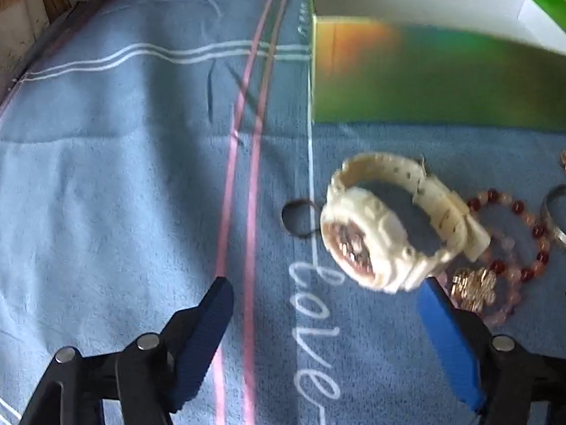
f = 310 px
Operator: Which side of the white watch, right or left in the camera view, faces away from the gold flower charm?
Robot: left
Operator: Tapping the white watch on its right side as the camera sees it: will that move the white watch away from the gold flower charm?
Robot: yes
